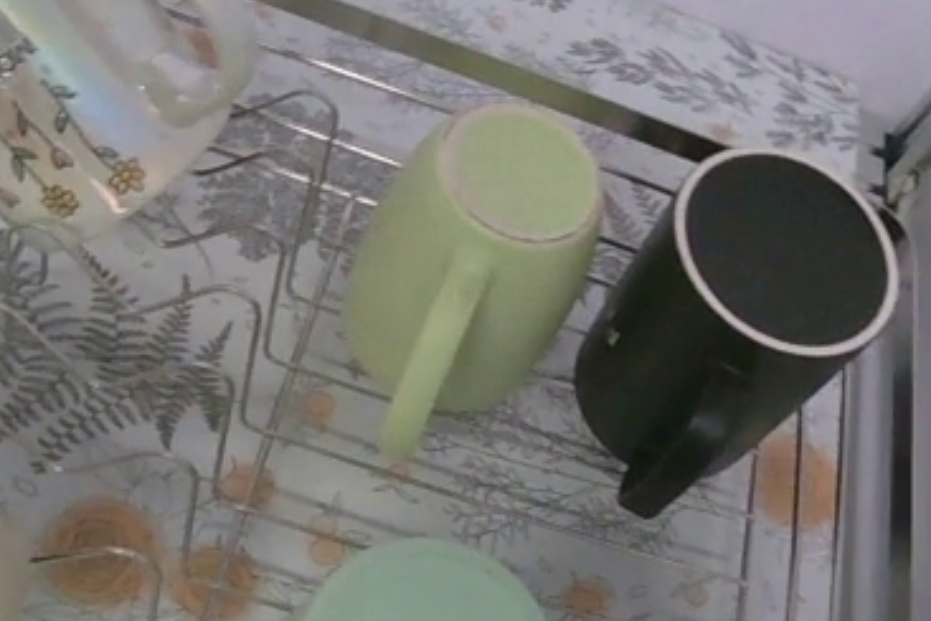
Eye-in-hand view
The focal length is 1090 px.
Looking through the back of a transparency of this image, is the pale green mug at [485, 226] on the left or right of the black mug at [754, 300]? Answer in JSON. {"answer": "right"}
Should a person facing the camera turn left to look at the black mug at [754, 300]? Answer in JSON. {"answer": "yes"}
